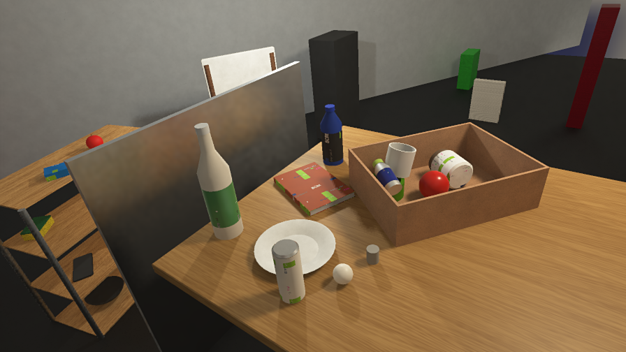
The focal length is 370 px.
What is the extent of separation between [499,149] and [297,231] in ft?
1.98

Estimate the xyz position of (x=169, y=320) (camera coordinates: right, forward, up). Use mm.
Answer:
(-486, 1240, -490)

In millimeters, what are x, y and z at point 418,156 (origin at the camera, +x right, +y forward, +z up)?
(325, 1127, 59)

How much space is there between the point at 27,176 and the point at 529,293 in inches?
65.20

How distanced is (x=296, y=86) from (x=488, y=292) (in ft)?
3.44

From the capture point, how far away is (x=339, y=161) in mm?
1205

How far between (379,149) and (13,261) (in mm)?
1482

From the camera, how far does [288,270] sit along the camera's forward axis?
2.279 ft

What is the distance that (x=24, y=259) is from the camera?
2.01m

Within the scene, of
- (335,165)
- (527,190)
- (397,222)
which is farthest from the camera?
(335,165)

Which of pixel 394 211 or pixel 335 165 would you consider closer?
pixel 394 211

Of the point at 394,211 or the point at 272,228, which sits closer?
the point at 394,211

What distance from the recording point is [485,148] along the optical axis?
1.07 metres

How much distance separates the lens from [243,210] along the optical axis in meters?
1.04

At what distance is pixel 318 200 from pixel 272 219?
138 millimetres

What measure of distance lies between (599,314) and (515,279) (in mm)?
140

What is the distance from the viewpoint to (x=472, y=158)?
1.14 metres

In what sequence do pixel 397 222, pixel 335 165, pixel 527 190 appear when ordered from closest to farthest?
pixel 397 222
pixel 527 190
pixel 335 165

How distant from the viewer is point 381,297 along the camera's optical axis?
29.29 inches

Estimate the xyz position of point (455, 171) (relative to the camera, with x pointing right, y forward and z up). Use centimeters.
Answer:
(38.7, 99.4, 1.2)

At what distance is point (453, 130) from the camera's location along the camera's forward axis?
3.660 ft

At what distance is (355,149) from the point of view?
1.05 m
